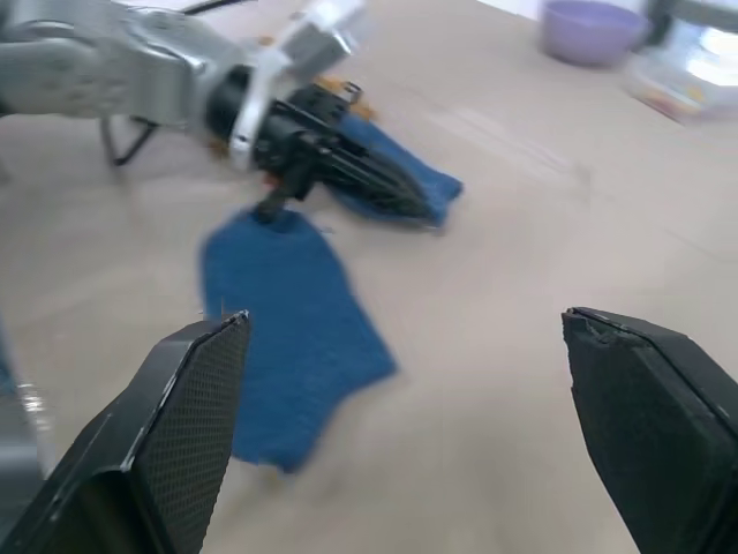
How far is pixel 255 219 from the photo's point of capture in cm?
27.7

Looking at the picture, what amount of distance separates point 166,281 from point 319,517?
153 mm

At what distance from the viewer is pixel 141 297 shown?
243 mm

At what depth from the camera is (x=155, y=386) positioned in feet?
0.218

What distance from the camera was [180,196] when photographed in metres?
0.304

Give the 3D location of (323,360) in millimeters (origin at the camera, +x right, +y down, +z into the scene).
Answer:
(-18, 40, 215)

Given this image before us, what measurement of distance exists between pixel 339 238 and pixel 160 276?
10.6 centimetres

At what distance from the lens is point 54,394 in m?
0.203

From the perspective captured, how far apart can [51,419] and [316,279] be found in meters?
0.137

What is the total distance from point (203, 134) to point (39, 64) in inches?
3.57

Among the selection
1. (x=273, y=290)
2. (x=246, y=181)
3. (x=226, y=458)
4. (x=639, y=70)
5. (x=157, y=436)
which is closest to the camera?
(x=157, y=436)

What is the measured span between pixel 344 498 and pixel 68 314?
0.171 meters

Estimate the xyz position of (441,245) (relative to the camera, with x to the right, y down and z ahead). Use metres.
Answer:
(0.049, -0.019, 0.282)

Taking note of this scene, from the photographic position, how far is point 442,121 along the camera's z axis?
400 millimetres

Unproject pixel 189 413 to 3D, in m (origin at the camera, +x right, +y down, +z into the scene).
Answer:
(-0.027, 0.022, 0.070)

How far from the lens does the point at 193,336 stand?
3.09 inches

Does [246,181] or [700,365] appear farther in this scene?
[246,181]

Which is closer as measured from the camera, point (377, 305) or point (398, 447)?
point (398, 447)

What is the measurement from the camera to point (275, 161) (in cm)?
27.4

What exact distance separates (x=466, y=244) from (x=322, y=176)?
9.9 centimetres

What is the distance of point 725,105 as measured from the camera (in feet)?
1.476

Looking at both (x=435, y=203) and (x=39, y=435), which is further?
(x=435, y=203)

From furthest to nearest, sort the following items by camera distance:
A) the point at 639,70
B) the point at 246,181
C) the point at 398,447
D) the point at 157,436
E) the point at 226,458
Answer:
the point at 639,70, the point at 246,181, the point at 398,447, the point at 226,458, the point at 157,436
